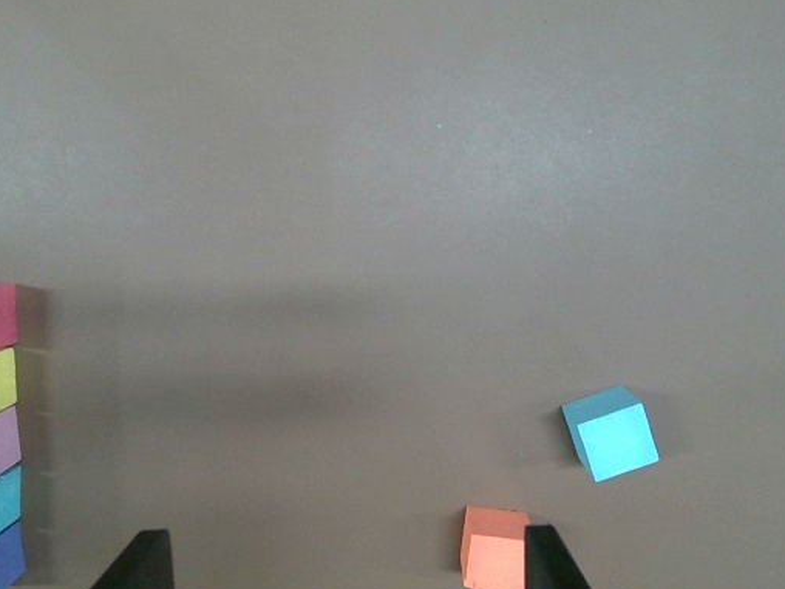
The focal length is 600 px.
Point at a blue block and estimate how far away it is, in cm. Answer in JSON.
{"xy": [612, 435], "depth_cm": 54.0}
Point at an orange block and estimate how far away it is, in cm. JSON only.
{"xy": [495, 551], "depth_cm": 56.2}
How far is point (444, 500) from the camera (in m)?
0.610
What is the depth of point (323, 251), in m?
0.570
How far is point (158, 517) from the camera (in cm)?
62.2
